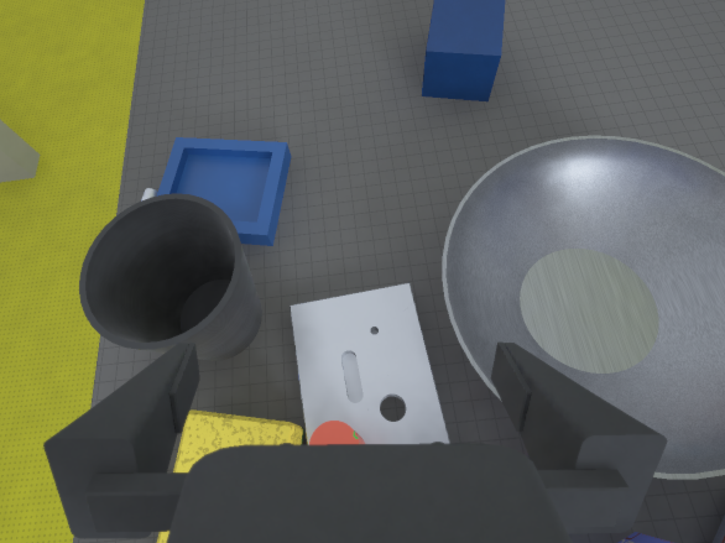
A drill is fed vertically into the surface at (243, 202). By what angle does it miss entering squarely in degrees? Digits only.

0

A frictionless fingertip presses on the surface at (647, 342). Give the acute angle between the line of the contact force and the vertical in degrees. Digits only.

1

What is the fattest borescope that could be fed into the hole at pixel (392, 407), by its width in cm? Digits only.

1.4

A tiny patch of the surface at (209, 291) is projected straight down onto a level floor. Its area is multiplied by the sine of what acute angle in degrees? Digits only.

90

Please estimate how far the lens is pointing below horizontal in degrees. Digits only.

69

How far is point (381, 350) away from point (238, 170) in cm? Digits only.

15.9

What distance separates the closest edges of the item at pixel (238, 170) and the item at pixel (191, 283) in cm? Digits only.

2.2

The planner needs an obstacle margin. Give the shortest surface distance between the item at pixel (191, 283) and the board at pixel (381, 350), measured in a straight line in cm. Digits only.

1.8

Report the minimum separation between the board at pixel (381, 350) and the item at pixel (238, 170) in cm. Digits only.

4.6

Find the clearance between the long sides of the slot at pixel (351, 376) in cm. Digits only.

0.9

